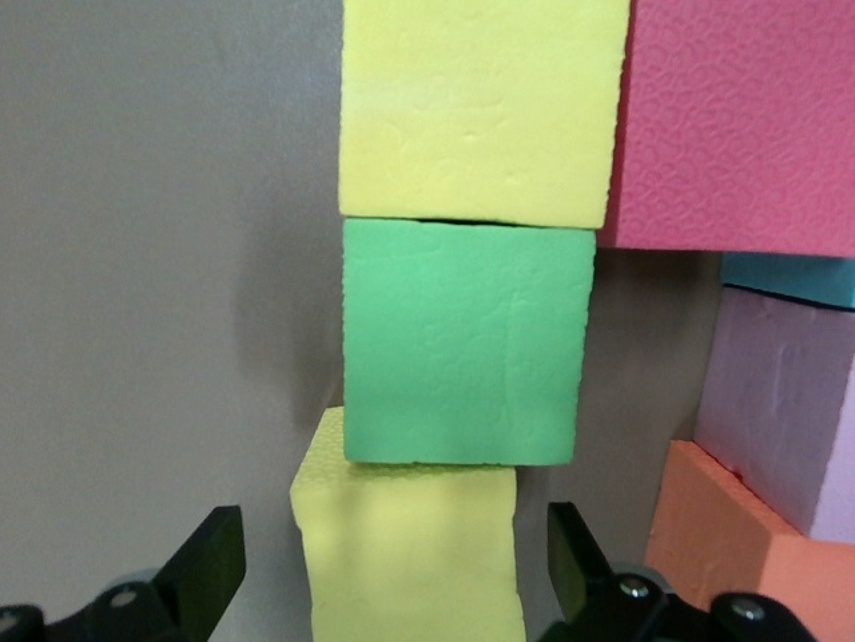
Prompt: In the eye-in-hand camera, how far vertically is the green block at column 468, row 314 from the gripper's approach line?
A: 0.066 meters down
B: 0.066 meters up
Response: B: 0.066 meters up

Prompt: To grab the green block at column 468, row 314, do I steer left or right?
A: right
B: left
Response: A: right

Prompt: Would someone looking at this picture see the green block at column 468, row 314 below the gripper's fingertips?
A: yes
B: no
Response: B: no

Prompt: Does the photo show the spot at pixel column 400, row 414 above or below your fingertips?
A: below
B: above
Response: B: above

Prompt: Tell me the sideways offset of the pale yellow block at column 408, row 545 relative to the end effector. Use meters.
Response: 0.005 meters right

